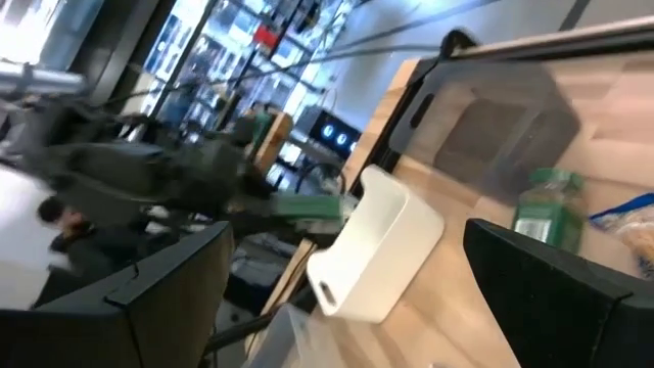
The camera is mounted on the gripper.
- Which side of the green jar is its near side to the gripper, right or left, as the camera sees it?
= left
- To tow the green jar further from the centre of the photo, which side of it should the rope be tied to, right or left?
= right
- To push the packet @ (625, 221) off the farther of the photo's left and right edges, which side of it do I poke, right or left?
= right
